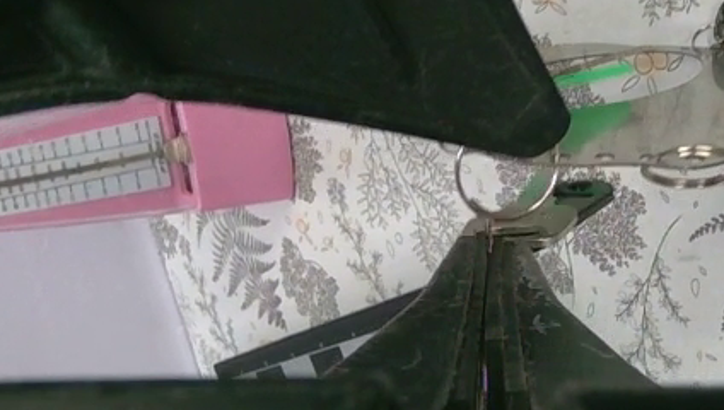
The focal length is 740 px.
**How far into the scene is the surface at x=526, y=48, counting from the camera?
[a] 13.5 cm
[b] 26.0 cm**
a

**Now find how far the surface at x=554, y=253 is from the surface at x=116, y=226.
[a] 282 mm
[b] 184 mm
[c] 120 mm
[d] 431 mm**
d

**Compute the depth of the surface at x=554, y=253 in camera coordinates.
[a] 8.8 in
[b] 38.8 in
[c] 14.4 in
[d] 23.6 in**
c

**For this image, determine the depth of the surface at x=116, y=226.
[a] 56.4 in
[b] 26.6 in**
b

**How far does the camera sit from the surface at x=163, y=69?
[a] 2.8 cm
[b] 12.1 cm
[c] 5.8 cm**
b

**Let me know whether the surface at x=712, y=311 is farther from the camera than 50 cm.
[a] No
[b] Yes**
a

